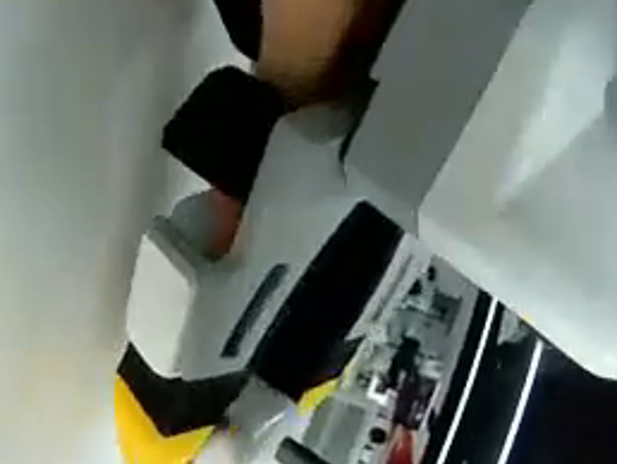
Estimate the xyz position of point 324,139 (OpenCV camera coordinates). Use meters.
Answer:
(0.003, -0.016, 0.086)

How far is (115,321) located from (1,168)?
79 mm

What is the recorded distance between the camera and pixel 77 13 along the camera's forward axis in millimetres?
102

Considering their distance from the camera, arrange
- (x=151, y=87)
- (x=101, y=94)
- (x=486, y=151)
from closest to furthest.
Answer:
(x=486, y=151)
(x=101, y=94)
(x=151, y=87)

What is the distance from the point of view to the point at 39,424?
0.13m

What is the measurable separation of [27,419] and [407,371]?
557.1cm

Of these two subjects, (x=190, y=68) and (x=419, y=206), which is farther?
(x=190, y=68)

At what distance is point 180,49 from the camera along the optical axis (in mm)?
150

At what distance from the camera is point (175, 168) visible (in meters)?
0.17

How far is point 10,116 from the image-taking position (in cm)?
9.2

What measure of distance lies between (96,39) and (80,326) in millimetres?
83

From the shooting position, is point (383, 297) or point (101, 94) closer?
point (101, 94)

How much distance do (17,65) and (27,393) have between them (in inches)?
3.45

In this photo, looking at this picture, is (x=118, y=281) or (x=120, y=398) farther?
(x=118, y=281)

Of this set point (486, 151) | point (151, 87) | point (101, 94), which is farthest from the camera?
point (151, 87)

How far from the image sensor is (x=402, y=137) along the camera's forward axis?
0.08 meters

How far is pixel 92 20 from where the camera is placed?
107 millimetres

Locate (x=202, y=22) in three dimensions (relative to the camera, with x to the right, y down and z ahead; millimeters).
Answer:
(-32, -71, 156)

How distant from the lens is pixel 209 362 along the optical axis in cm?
11.4

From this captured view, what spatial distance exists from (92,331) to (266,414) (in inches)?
2.53

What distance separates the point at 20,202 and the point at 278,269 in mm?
61

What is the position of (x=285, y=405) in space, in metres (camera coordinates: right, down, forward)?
(-0.007, 0.059, 0.165)

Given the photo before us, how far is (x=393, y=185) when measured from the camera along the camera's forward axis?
7.8 centimetres
